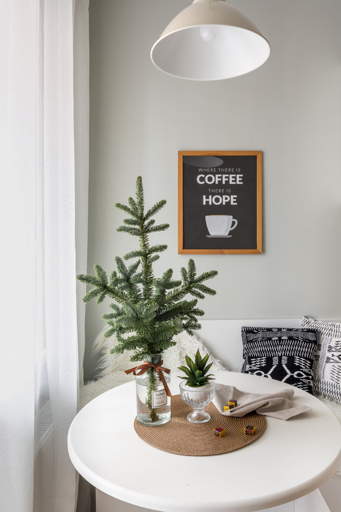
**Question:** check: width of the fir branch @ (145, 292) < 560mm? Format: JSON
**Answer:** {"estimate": true}

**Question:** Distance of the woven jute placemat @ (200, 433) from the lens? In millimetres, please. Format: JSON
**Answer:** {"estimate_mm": 1664}

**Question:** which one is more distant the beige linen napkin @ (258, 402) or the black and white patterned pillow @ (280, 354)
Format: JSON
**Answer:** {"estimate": "black and white patterned pillow"}

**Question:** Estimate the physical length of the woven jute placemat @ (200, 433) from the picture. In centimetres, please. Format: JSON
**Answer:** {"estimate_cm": 36.6}

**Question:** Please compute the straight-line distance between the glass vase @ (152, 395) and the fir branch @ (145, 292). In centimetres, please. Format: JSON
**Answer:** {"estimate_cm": 30.3}

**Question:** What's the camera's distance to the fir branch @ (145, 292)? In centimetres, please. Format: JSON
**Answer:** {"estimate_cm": 172.9}

